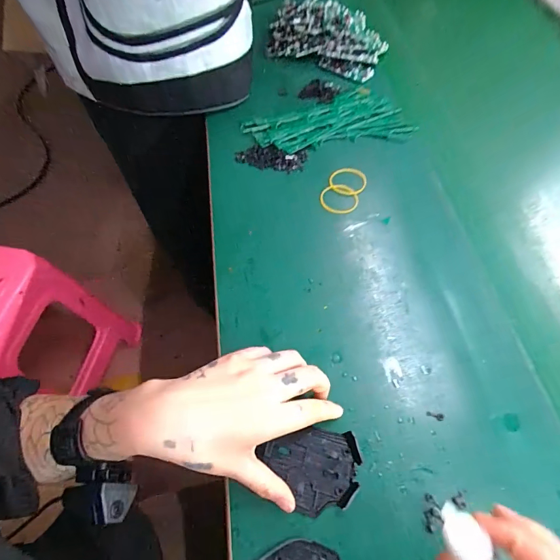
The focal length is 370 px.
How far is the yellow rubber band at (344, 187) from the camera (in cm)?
48.9
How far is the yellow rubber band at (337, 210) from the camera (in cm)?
47.2
